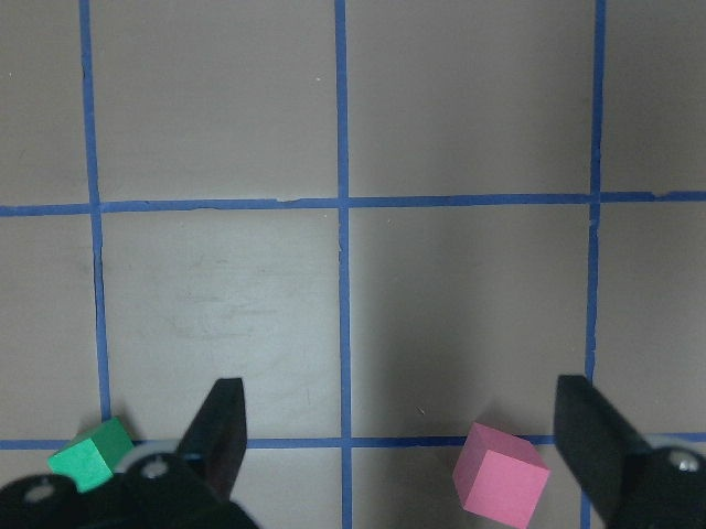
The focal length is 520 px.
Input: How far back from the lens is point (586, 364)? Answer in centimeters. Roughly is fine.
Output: 50
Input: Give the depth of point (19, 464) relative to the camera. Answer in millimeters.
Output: 519
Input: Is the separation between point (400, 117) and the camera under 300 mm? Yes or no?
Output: no
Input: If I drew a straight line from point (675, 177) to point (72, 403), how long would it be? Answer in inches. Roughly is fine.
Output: 25
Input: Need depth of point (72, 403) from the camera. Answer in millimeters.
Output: 512
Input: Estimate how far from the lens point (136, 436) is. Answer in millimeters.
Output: 514
